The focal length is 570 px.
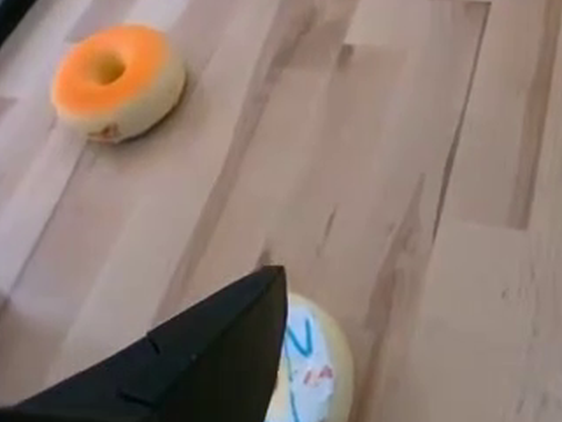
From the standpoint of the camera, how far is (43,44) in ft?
1.49

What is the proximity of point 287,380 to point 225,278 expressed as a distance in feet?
0.27

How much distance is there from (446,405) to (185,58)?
0.28 metres

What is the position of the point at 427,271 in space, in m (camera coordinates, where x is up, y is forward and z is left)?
(-0.029, 0.268, -0.071)

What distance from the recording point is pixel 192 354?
7.2cm

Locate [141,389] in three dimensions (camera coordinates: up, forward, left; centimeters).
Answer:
(-1.9, 6.5, 1.4)

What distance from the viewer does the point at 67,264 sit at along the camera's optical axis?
1.125 feet

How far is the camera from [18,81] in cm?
44.0

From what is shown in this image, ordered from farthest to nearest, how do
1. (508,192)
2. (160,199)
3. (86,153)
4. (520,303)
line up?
(86,153), (160,199), (508,192), (520,303)

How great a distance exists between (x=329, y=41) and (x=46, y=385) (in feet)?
0.82

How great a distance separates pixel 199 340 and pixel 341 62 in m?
0.30

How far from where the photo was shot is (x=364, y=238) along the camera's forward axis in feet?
0.94

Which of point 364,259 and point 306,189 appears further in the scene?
point 306,189

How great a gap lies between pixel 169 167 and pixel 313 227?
10.4 centimetres

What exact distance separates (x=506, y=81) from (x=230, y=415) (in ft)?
0.92

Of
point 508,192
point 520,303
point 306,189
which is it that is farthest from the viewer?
point 306,189

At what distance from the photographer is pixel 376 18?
361mm

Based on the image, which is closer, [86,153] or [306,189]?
[306,189]

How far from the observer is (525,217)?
263mm

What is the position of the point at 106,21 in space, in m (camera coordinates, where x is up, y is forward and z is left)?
(0.141, 0.445, 0.128)

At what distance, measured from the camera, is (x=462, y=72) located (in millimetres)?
317

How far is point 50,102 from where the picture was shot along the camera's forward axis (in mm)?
418
